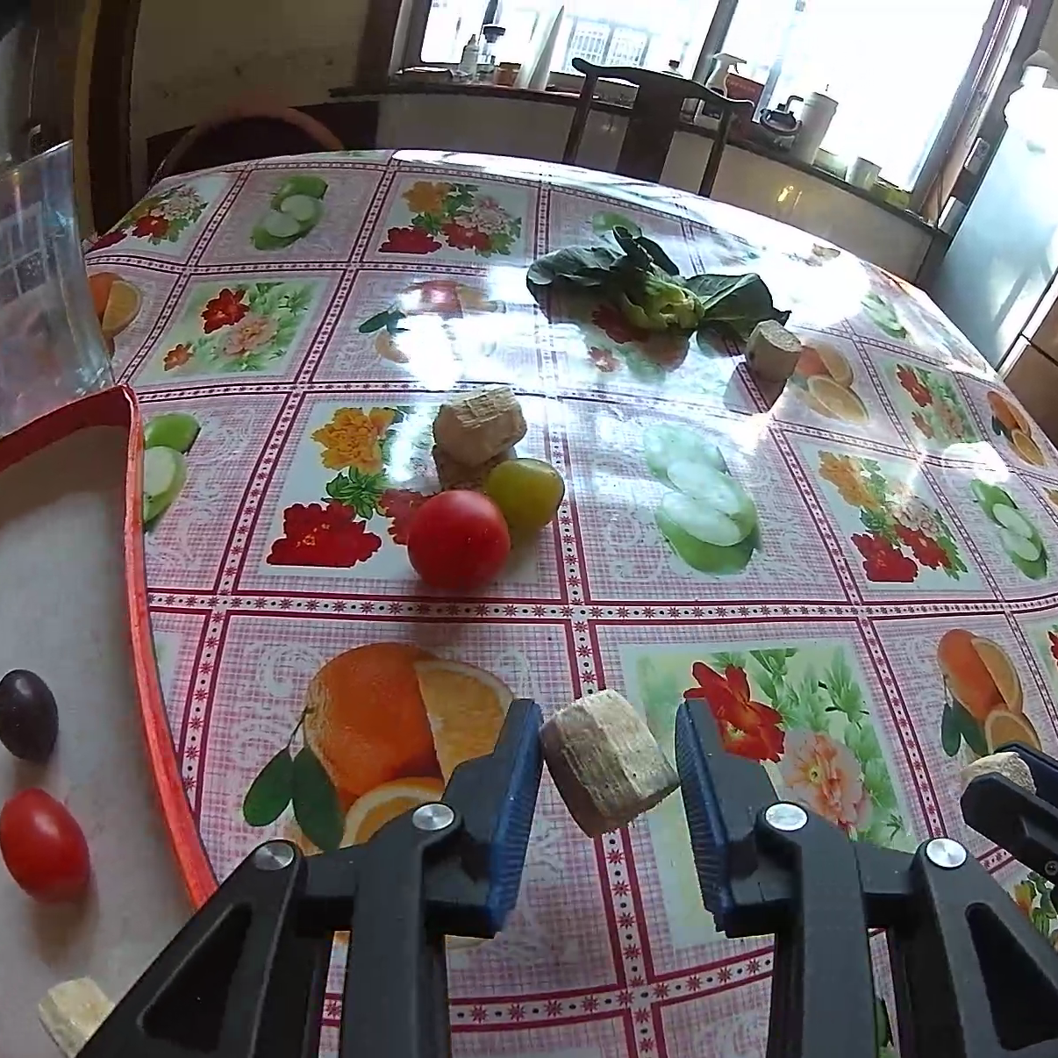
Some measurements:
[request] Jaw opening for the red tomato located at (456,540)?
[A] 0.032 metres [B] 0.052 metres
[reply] [A] 0.032 metres
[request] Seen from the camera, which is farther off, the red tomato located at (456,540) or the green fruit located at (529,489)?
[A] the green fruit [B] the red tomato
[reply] [A] the green fruit
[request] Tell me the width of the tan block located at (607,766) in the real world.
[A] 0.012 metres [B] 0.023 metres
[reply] [B] 0.023 metres
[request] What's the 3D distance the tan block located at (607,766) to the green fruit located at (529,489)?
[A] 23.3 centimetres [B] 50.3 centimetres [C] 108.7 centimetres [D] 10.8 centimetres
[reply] [D] 10.8 centimetres
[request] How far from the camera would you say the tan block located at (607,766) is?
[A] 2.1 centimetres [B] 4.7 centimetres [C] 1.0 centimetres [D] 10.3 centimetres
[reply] [D] 10.3 centimetres
